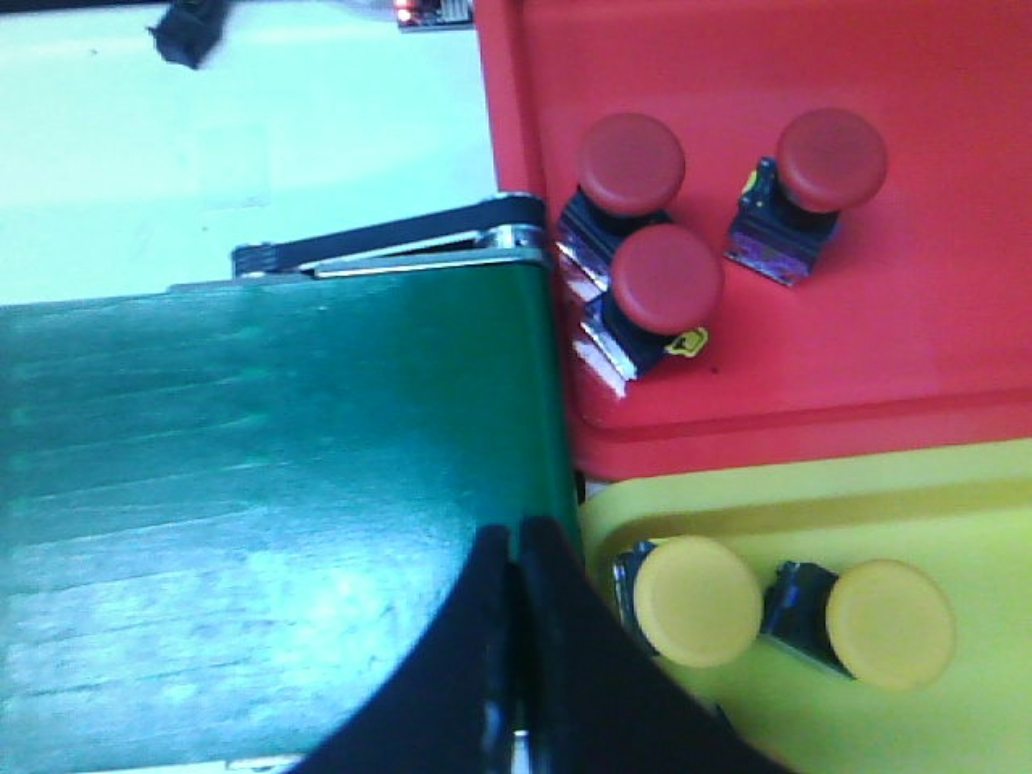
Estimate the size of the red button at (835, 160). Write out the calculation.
Actual span ≈ 3.7 cm
Opposite edges: (776, 160), (886, 160)
Apparent span = 886 − 776 = 110 px
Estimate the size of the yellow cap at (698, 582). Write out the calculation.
Actual span ≈ 3.7 cm
Opposite edges: (698, 537), (698, 666)
Apparent span = 666 − 537 = 129 px
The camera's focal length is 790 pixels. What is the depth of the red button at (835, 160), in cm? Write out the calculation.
Distance from the camera = focal length × actual span ÷ apparent span = 790 × 3.7 ÷ 110 = 26.6 cm
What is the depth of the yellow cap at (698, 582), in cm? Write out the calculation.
Distance from the camera = focal length × actual span ÷ apparent span = 790 × 3.7 ÷ 129 = 22.7 cm
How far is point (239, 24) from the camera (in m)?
0.380
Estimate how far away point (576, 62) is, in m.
0.377
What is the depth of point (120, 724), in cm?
23.1
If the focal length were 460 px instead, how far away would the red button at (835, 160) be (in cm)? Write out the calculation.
Distance from the camera = focal length × actual span ÷ apparent span = 460 × 3.7 ÷ 110 = 15.5 cm
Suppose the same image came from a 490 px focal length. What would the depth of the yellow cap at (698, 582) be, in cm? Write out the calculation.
Distance from the camera = focal length × actual span ÷ apparent span = 490 × 3.7 ÷ 129 = 14.1 cm
